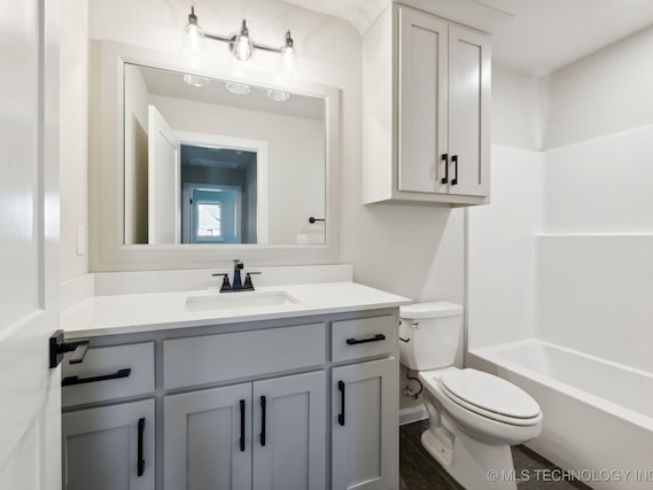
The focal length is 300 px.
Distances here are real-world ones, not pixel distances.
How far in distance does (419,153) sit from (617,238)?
149 cm

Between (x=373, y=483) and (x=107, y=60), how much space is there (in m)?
2.14

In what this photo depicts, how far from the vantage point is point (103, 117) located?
131cm

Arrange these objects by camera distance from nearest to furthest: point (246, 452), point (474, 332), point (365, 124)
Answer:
1. point (246, 452)
2. point (365, 124)
3. point (474, 332)

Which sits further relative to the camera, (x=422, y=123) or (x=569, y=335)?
(x=569, y=335)

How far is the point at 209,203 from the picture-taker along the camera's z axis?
1.49m

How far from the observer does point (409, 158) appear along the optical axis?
1.53m

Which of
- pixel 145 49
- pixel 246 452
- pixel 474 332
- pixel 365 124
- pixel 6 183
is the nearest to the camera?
pixel 6 183

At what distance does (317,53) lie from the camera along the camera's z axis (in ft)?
5.50

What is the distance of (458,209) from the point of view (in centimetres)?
205

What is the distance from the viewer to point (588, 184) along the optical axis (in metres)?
2.08

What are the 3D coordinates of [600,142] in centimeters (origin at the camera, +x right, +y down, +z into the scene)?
(186, -69, 201)

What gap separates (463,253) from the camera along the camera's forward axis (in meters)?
2.07

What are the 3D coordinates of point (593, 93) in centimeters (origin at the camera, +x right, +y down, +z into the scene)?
(186, -105, 207)

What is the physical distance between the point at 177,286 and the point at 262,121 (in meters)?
0.95

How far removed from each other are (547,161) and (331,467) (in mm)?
2570

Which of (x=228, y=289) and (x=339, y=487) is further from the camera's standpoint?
(x=228, y=289)

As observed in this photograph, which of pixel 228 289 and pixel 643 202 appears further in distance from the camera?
pixel 643 202

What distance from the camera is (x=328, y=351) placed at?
3.82ft

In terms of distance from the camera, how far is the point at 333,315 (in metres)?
1.17

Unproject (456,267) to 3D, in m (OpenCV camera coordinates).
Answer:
(0.89, 0.16, 2.05)

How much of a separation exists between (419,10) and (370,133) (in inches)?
24.5

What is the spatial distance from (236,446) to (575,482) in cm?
165
